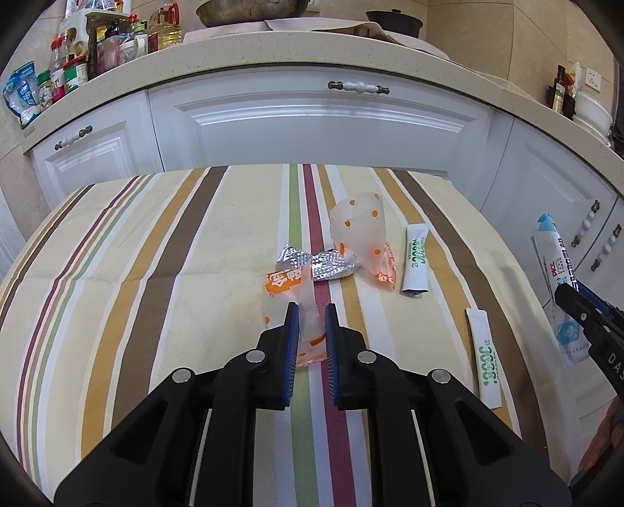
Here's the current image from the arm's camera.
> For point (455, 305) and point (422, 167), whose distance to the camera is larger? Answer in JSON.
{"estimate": "point (422, 167)"}
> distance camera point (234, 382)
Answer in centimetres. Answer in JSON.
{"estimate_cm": 6.2}
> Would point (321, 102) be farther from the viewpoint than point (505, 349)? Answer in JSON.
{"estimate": true}
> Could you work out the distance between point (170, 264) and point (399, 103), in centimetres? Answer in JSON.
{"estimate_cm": 48.2}
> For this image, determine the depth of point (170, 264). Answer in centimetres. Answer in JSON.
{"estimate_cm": 19.2}
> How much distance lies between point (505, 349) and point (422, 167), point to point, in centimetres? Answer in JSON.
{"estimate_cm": 49.4}
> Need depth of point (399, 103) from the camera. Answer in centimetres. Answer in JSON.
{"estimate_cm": 39.7}
